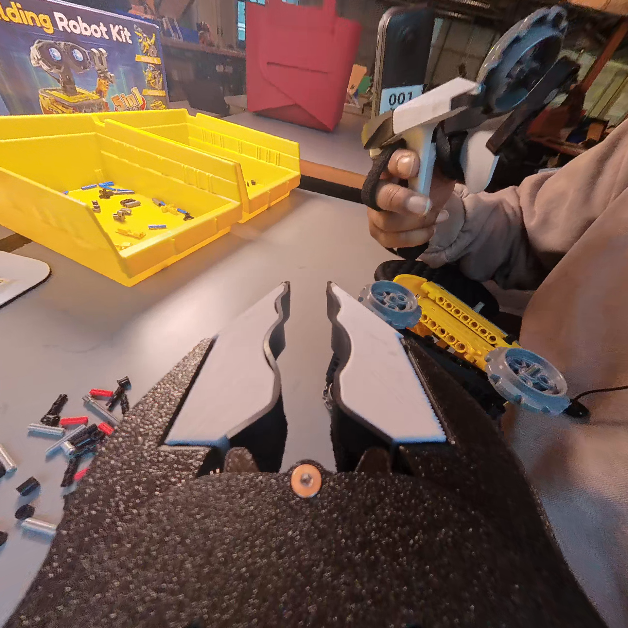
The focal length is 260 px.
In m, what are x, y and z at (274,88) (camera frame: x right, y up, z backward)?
(-0.123, 0.708, -0.828)

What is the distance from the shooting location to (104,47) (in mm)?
431

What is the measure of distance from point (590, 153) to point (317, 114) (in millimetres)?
788

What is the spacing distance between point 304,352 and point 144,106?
59.4cm

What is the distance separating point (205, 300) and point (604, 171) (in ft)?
1.533

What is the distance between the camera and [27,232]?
0.323 meters

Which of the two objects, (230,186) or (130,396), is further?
(230,186)

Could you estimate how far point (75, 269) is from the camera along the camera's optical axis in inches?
12.47

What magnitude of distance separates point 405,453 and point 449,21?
7443mm

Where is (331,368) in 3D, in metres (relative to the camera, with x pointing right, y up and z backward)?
(0.015, -0.047, -0.227)

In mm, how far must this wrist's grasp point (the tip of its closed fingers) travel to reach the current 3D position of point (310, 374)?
138

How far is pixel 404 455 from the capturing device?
0.062m

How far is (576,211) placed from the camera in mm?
302

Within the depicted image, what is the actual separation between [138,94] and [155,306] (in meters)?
0.477

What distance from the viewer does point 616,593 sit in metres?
0.172

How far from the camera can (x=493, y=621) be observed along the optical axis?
3.7cm

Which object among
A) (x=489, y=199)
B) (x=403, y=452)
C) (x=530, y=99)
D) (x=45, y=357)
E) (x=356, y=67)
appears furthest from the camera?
(x=356, y=67)

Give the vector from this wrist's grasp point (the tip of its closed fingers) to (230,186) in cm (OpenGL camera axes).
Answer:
(-12.6, 17.6, -24.3)

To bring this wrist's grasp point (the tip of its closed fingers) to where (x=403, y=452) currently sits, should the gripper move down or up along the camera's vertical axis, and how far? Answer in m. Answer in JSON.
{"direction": "down", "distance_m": 0.047}

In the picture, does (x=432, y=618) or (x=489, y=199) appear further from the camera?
(x=489, y=199)

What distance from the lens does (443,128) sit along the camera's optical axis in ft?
0.675

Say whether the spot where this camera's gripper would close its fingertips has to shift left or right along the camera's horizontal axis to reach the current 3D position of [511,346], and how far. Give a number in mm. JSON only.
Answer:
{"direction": "right", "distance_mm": 137}

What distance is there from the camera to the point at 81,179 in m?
0.444

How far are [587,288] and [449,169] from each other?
0.173 m

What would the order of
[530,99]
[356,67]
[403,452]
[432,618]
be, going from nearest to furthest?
[432,618] < [403,452] < [530,99] < [356,67]

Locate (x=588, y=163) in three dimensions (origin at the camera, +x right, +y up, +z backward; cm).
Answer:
(30.9, 17.0, -29.6)

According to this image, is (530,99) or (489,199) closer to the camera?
(530,99)
